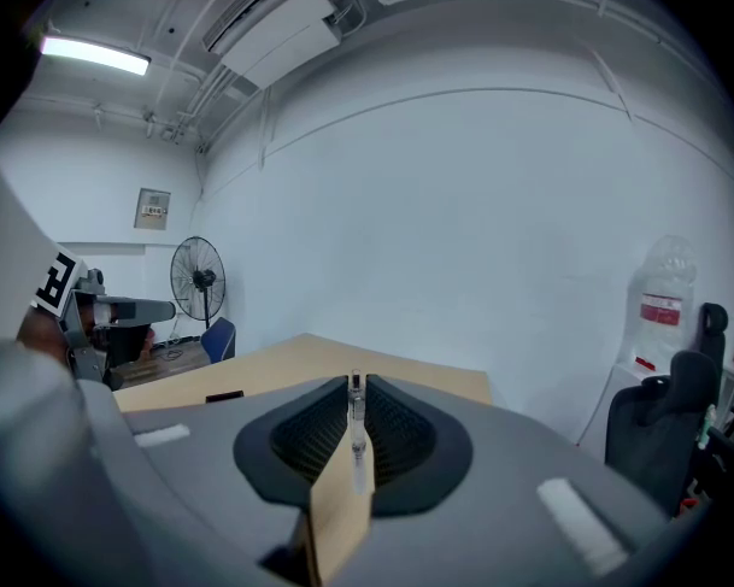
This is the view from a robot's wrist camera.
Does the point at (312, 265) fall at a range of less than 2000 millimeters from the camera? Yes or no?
Yes.
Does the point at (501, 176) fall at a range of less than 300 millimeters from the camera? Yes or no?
No.
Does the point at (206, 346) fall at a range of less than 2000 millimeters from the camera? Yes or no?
Yes.
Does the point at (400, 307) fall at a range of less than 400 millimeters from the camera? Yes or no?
No.
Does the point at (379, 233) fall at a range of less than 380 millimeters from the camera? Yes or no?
No.
